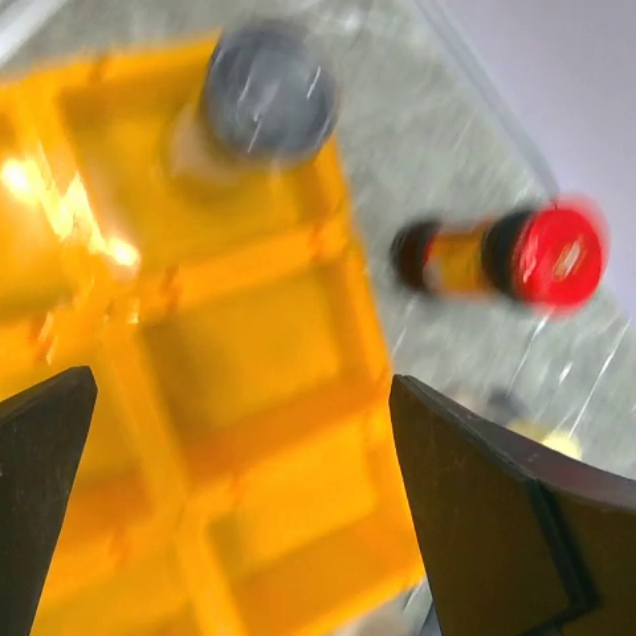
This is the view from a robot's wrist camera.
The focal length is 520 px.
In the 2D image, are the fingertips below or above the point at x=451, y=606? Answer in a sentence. The fingertips appear above the point at x=451, y=606 in the 2D image.
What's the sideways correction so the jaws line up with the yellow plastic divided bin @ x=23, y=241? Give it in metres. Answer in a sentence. Measured left/right from the fingertips, the yellow plastic divided bin @ x=23, y=241 sits 0.141m to the left.
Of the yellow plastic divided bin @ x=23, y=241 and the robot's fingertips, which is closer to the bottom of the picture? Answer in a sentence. The robot's fingertips are closer to the bottom edge than the yellow plastic divided bin @ x=23, y=241.
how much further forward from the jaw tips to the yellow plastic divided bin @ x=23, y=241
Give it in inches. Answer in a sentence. Along the tool axis, the yellow plastic divided bin @ x=23, y=241 sits beyond the tool tip by 6.0in.
